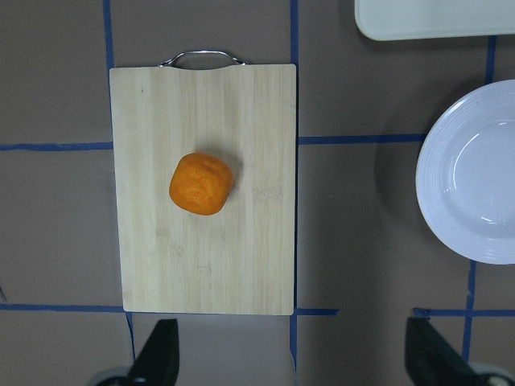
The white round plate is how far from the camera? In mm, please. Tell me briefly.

Around 483 millimeters.

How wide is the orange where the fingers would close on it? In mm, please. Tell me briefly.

roughly 64 millimeters

